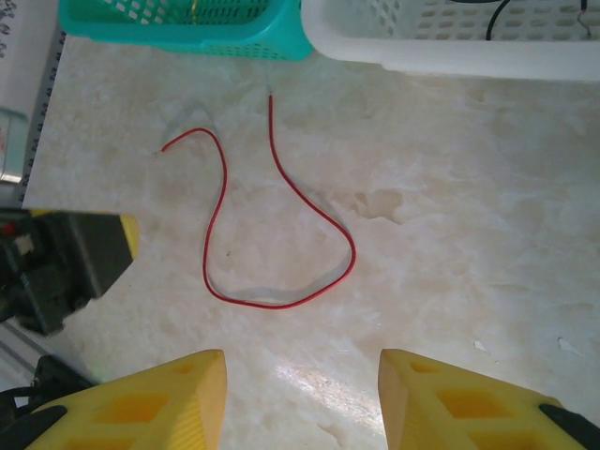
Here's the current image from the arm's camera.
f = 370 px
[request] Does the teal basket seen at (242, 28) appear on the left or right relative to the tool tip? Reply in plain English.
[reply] I'd say left.
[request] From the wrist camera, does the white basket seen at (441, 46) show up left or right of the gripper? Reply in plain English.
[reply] My answer: right.
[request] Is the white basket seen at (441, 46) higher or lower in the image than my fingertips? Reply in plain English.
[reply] The white basket seen at (441, 46) is higher in the image.
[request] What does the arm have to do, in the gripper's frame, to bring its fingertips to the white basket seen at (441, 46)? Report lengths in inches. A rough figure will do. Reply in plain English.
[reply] It's 3 in to the right, 3 in up and 6 in forward.
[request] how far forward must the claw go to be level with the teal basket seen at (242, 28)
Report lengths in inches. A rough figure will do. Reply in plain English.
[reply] 8 in more.
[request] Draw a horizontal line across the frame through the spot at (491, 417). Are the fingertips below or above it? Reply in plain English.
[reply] The fingertips appear above the spot at (491, 417) in the frame.
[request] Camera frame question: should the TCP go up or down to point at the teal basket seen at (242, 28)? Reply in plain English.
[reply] Up, toward the teal basket seen at (242, 28).
